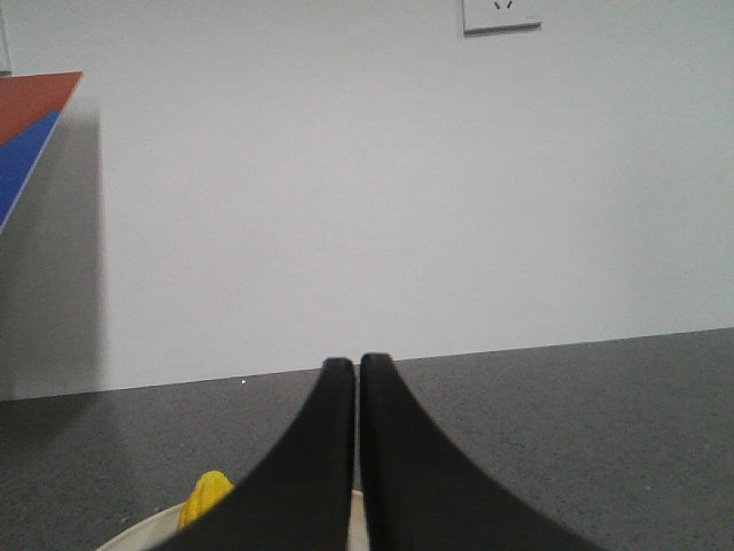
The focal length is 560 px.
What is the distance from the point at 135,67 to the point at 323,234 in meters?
0.278

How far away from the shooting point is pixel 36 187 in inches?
25.45

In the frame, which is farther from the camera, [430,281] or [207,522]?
[430,281]

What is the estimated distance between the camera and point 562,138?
64.5 centimetres

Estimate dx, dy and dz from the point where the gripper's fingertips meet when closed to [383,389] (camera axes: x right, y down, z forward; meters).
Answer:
(0.005, -0.007, -0.023)

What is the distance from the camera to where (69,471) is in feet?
1.613

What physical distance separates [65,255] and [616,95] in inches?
25.64

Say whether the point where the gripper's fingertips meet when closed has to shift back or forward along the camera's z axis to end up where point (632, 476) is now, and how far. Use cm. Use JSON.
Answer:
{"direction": "forward", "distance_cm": 27.3}

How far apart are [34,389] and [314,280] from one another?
0.357 metres

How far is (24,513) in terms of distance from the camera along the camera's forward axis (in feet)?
1.417

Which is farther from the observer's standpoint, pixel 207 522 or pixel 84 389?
pixel 84 389

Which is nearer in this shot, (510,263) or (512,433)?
(512,433)

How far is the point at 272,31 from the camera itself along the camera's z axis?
2.064 feet

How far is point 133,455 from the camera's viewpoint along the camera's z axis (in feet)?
1.655

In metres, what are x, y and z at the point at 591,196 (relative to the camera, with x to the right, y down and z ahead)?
(0.274, -0.065, 0.653)

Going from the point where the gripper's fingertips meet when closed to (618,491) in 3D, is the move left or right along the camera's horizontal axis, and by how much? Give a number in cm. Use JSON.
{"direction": "right", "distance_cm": 17.6}

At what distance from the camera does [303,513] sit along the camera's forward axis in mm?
64

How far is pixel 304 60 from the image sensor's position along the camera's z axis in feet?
2.074

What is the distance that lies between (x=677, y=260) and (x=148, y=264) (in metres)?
0.613

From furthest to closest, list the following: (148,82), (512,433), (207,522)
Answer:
(148,82) > (512,433) > (207,522)

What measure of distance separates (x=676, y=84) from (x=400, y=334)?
0.421 meters

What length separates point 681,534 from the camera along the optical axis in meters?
0.328

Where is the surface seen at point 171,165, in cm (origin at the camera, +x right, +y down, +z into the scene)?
(-20.4, -9.9, 64.0)

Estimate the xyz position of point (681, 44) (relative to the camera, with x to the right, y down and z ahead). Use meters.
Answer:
(0.368, -0.235, 0.636)

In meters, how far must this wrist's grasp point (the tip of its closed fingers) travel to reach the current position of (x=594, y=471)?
0.354

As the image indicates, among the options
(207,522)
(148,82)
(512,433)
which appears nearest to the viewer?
(207,522)

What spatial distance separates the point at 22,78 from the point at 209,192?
20.8 centimetres
